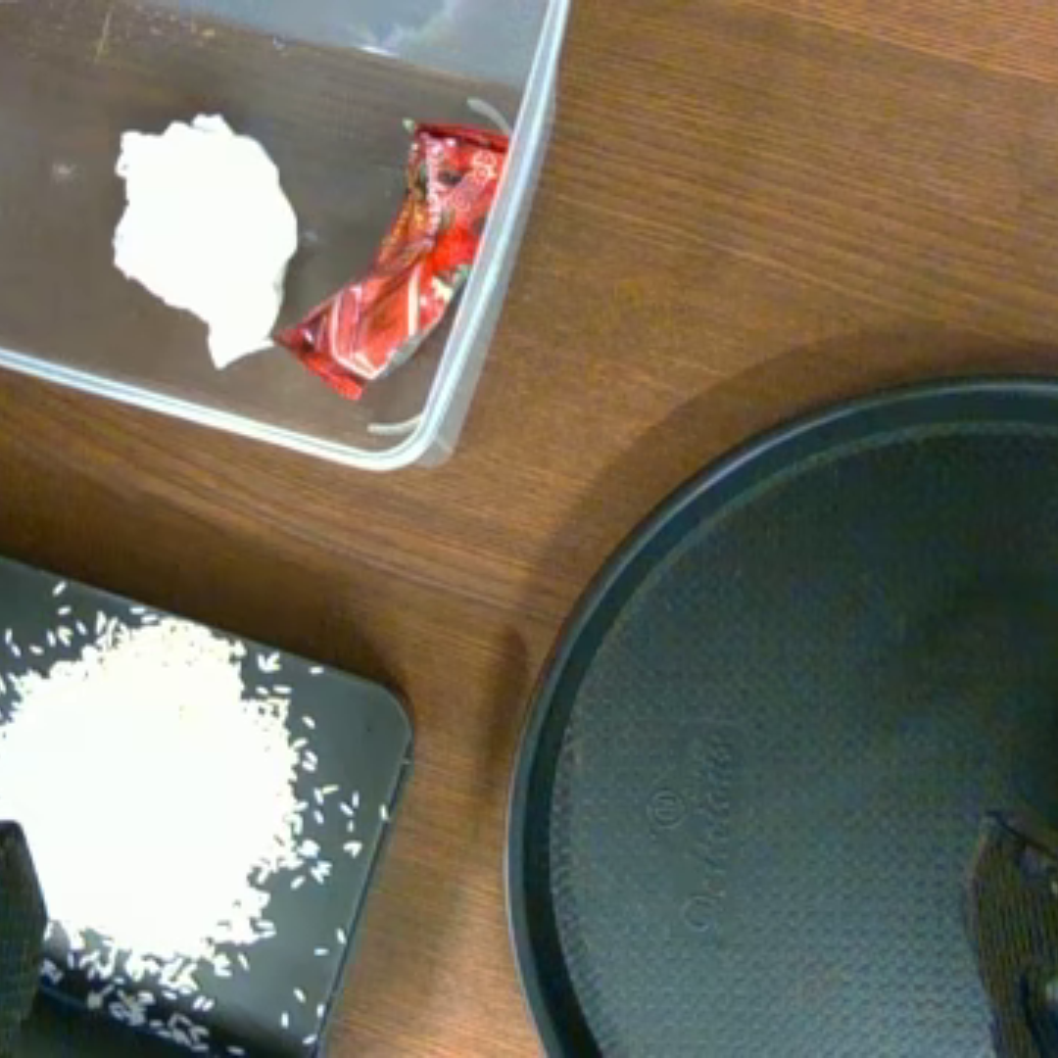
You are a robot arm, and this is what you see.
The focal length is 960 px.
1. Looking at the picture, would you say the white tissue ball is left or right of the red wrapper?
left
2. Is the white tissue ball thinner than 1.8 inches in width?
no
